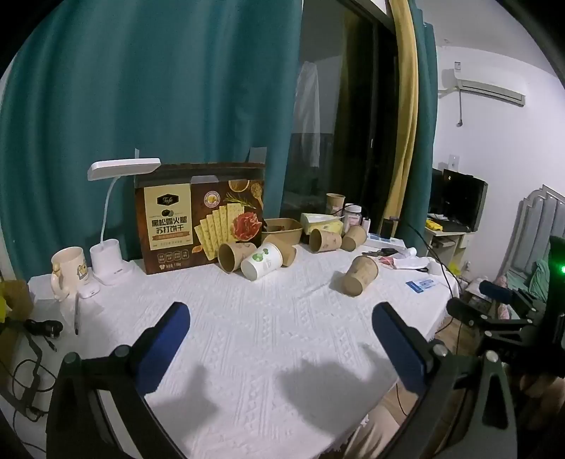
Depth to point (151, 244), please. (Unit: inches) 17.8 in
Check which of point (332, 183) and point (419, 117) is farther from the camera. point (332, 183)
Which would the camera see as farther away: point (368, 65) or point (194, 153)? point (368, 65)
If I'm looking through this camera, how far away is point (319, 97), in inches? 47.7 in
Using depth, how far is point (194, 153) from point (368, 65), in inches? 50.4 in
What's the 3D distance point (151, 244) to point (419, 117), in inches? 54.3 in
Estimate the camera's range to point (283, 175). (Unit: inches) 26.9 in
